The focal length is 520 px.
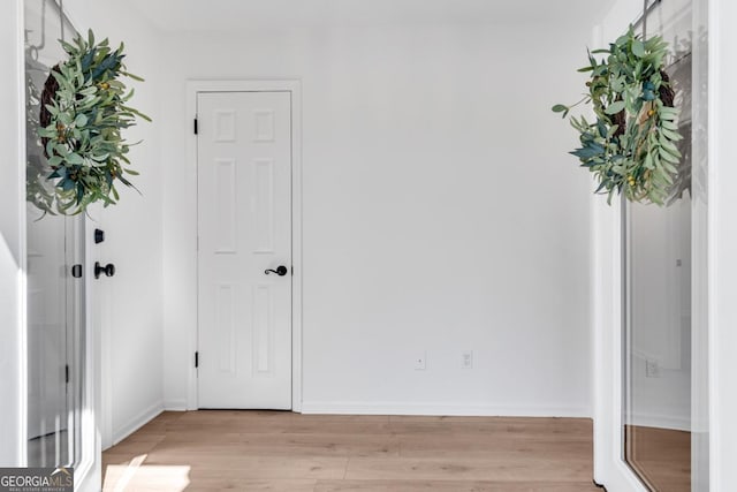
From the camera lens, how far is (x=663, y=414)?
5.98 feet

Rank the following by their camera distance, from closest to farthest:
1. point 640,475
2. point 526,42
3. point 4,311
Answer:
point 4,311
point 640,475
point 526,42

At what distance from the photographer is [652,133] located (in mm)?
1580

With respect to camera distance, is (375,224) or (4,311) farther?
(375,224)

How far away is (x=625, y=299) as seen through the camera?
2.17 meters

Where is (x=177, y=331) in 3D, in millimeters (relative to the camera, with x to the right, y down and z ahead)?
(-1274, 570, 3469)

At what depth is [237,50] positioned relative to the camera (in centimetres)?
342

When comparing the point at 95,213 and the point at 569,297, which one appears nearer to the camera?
the point at 95,213

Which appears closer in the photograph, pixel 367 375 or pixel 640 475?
pixel 640 475

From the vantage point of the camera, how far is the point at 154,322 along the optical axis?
132 inches

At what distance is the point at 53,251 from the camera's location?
1.99 metres

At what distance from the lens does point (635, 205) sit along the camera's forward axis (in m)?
2.07

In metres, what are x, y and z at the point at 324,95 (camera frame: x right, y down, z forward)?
(-0.29, -0.99, 3.40)

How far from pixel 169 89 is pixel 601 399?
3133 mm

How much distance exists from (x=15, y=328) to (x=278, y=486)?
134 centimetres

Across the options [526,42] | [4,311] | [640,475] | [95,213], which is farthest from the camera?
[526,42]

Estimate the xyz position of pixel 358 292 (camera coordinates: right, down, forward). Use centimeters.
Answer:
(-6, 30, 339)

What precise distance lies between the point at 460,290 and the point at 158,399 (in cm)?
210

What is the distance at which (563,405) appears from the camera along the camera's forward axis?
3.33 meters

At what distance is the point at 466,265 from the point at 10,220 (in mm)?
2470

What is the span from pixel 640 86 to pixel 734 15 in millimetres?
343

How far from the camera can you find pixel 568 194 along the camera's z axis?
3.31 meters

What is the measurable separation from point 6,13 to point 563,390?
3.36 metres
